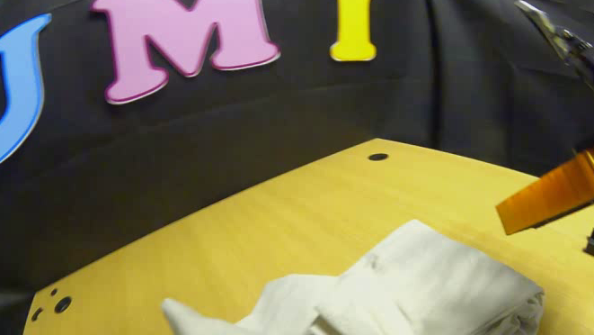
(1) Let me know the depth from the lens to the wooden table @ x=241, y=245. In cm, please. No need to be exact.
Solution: The wooden table @ x=241, y=245 sits about 46 cm away.
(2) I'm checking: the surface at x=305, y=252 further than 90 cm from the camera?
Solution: No.
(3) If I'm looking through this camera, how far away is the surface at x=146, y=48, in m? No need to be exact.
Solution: The surface at x=146, y=48 sits about 0.40 m away.
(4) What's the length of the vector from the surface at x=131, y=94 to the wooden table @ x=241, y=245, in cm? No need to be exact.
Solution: Roughly 35 cm.
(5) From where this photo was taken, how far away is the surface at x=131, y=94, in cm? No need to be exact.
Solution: About 42 cm from the camera.
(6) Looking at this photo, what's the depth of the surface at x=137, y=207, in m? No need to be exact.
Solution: Somewhere near 0.49 m.
